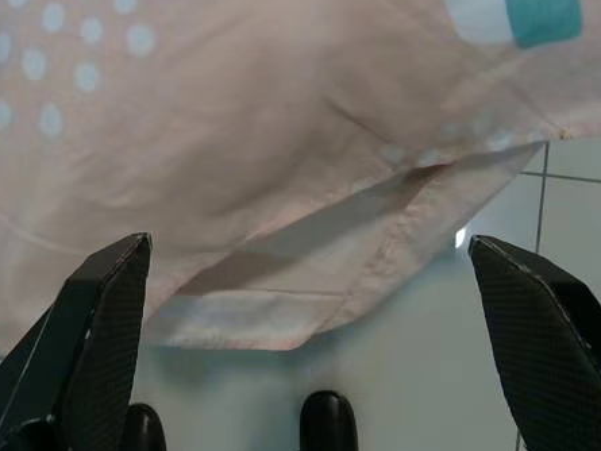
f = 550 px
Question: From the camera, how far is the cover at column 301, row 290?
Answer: From the lens, the cover at column 301, row 290 is about 16.1 in away.

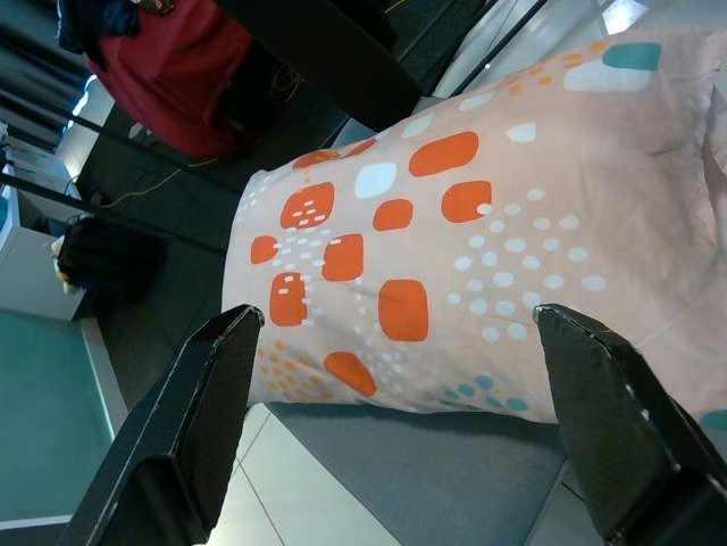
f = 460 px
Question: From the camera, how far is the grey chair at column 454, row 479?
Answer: From the lens, the grey chair at column 454, row 479 is about 22.0 in away.

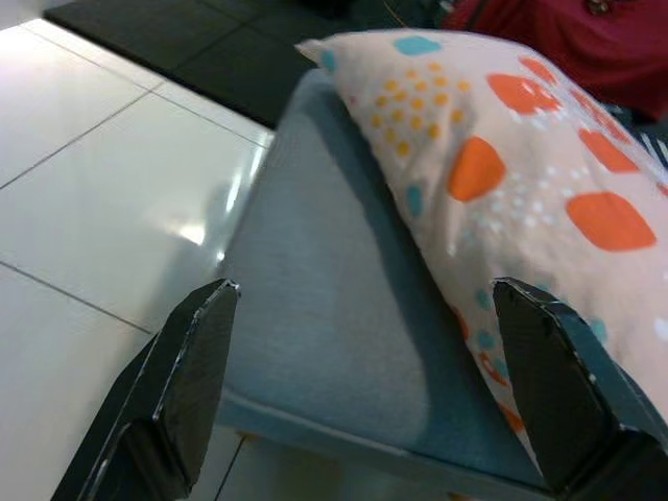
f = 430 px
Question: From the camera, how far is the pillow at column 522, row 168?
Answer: From the lens, the pillow at column 522, row 168 is about 16.5 in away.

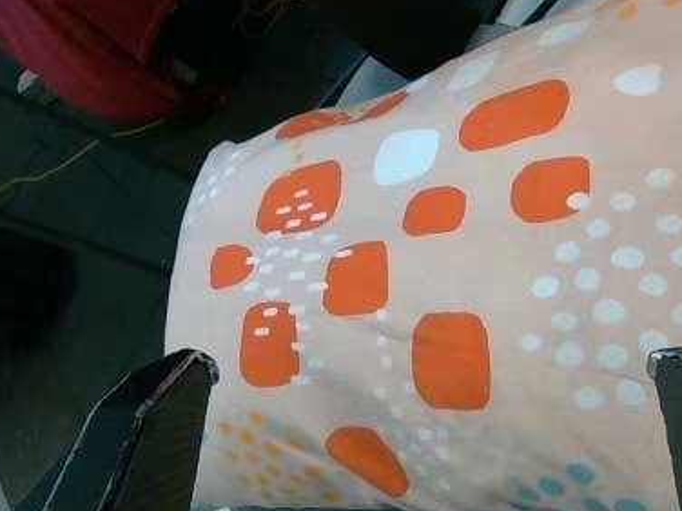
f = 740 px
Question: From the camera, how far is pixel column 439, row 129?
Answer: From the lens, pixel column 439, row 129 is about 22.1 in away.

